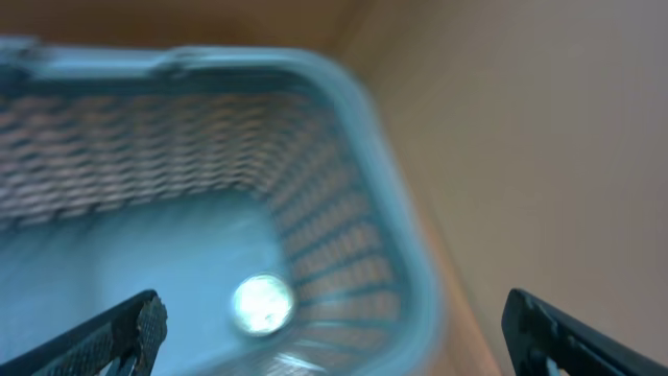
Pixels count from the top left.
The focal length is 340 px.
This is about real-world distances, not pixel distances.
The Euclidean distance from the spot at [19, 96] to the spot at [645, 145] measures 62.4 centimetres.
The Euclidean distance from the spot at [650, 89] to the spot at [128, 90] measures 54.7 centimetres.
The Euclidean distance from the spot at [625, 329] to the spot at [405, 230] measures 40.3 centimetres.
